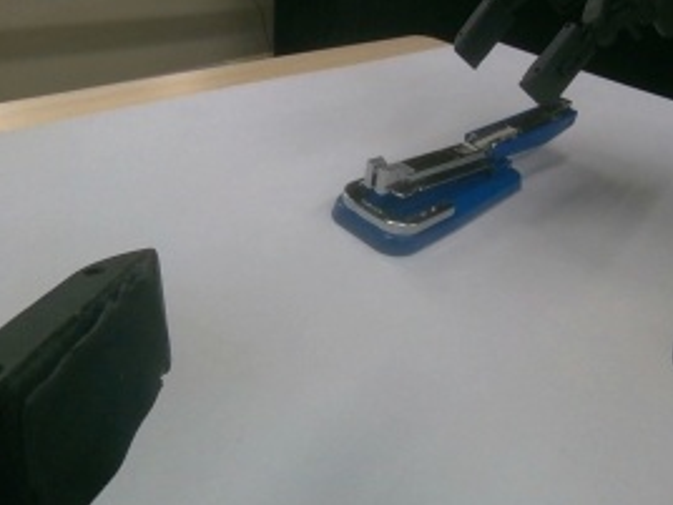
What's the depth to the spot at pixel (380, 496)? Around 18.2 centimeters
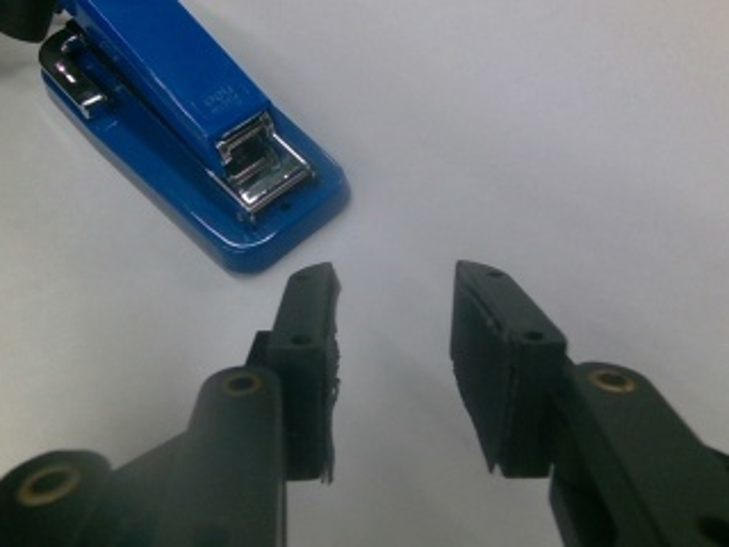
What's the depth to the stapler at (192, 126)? Around 13.9 centimeters
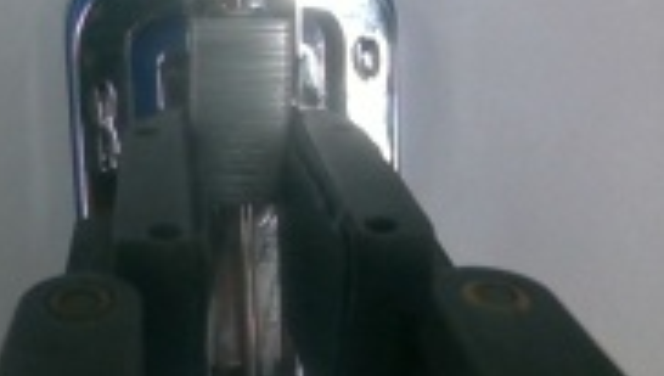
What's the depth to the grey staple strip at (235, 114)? Around 10.2 centimeters
